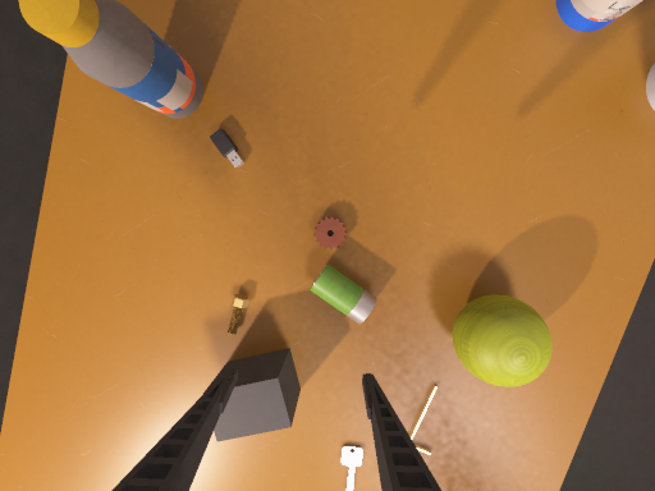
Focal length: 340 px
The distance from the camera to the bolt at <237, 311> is 29 cm.
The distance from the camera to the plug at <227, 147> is 27 cm.
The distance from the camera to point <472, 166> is 28 cm.
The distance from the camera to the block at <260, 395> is 25 cm.
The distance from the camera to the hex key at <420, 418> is 30 cm.
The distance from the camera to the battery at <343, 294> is 27 cm.
